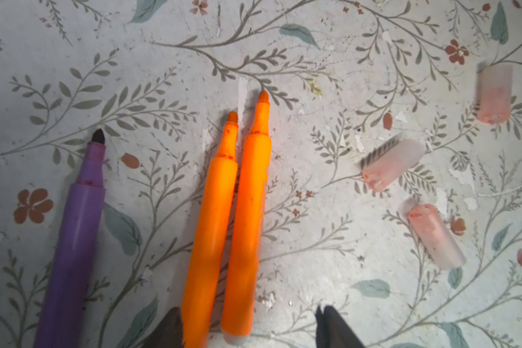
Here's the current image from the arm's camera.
If crop_x is updated from the orange pen at pixel (238, 310)'s center x to the purple pen at pixel (61, 315)'s center x, does the crop move toward the left or right?

left

Shifting the purple pen at pixel (61, 315) which way, right or left in the camera view, would widen the horizontal gap between it and the translucent pale pen cap at pixel (426, 221)?

left

If the camera image were flipped horizontally, on which side of the translucent pale pen cap at pixel (426, 221) would the orange pen at pixel (238, 310) appear, right or left?

right

